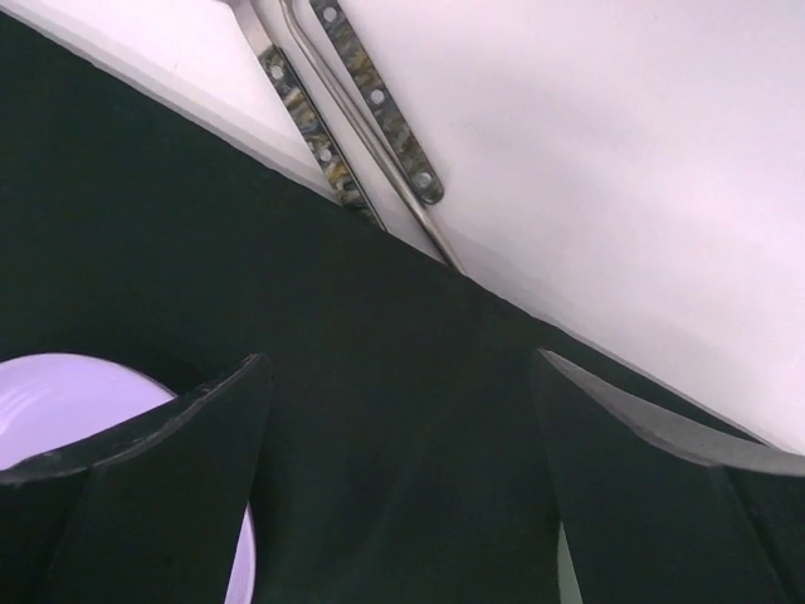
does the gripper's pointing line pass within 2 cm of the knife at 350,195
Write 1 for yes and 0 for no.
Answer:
0
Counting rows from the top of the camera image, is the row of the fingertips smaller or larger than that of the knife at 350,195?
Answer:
larger
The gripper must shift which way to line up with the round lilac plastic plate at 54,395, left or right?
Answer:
left
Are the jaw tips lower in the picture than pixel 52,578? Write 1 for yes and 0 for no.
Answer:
0
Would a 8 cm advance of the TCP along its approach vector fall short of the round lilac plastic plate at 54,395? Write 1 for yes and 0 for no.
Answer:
0
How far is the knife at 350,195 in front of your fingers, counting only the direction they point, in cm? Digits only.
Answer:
11.5
